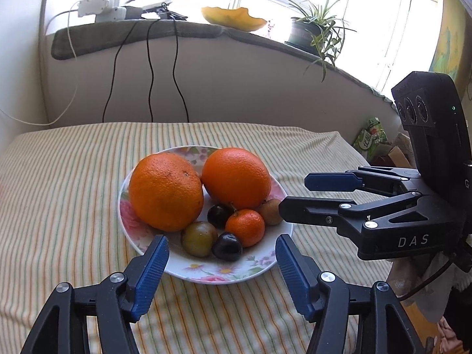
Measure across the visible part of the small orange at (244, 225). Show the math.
True span ~ 3.5 cm
Opposite edges: (233, 214), (260, 239)
Apparent span = sqrt((260 - 233)**2 + (239 - 214)**2) = 37 px
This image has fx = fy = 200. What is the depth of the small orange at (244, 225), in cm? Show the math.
Depth = focal length * true span / apparent span = 200 * 3.5 / 37 = 18.9 cm
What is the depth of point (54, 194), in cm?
18.6
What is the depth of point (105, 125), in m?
0.30
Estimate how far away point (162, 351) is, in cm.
11.0
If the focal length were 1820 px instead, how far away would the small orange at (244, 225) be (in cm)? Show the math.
Depth = focal length * true span / apparent span = 1820 * 3.5 / 37 = 172.2 cm
